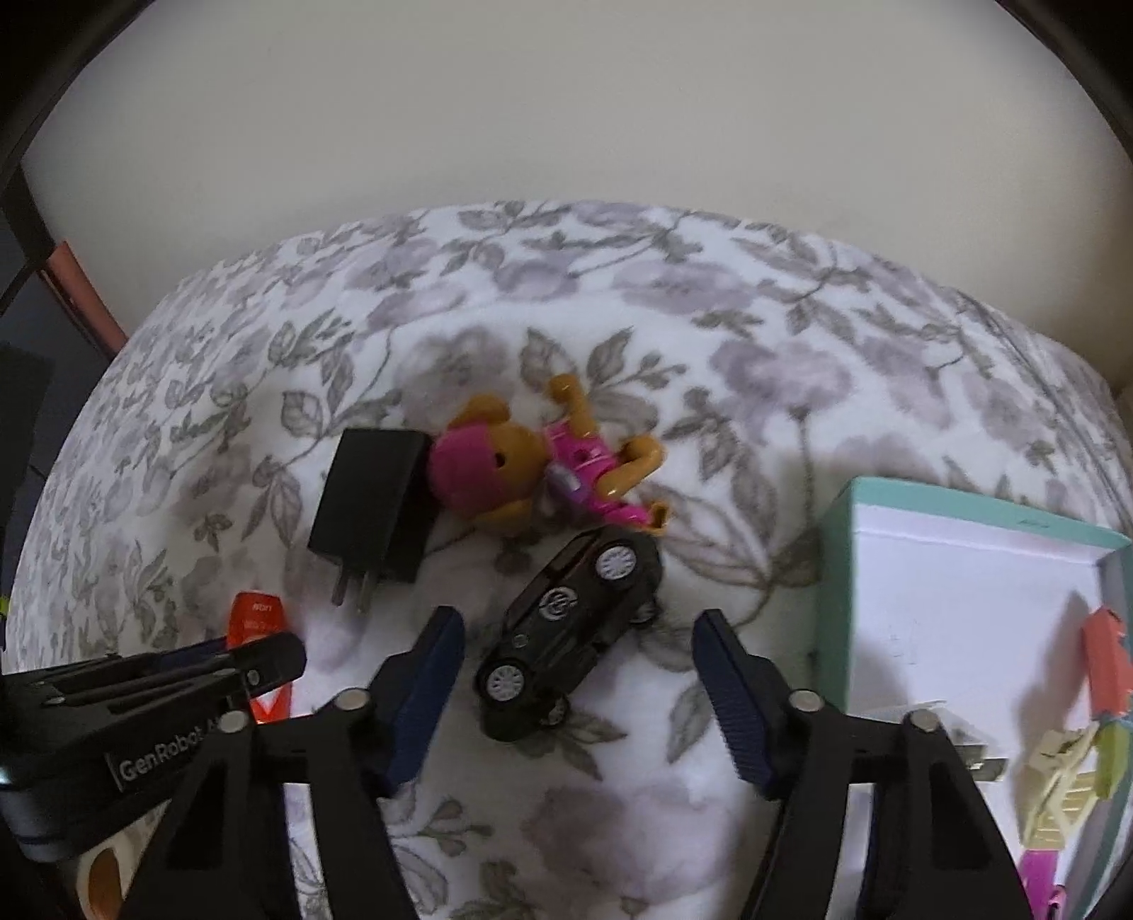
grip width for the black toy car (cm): 3.0
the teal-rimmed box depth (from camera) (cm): 12.5
